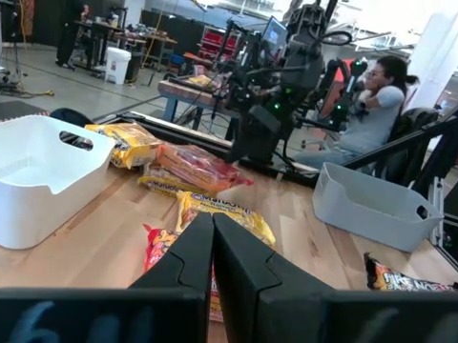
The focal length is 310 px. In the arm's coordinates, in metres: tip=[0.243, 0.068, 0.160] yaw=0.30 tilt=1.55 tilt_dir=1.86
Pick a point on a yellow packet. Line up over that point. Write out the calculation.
Yellow packet: pixel (137, 144)
Where the gripper would land: below the image
Error right in the image ≈ -0.071 m
Error up in the image ≈ 0.412 m
Image right, in the arm's axes = (cos(yaw), sin(yaw)) = (cos(0.30), sin(0.30)) = (0.955, 0.296)
Image up, in the arm's axes = (-sin(yaw), cos(yaw)) = (-0.296, 0.955)
Move = error right × image right + error up × image up = -0.071 × (0.955, 0.296) + 0.412 × (-0.296, 0.955) = (-0.190, 0.372) m
New position = tip + move = (0.243, 0.068) + (-0.190, 0.372) = (0.053, 0.440) m
Length of the move = √((-0.190)² + 0.372²) = 0.418 m
Lined up to begin with (within 0.02 m)? 0.418 ≥ 0.02, so no
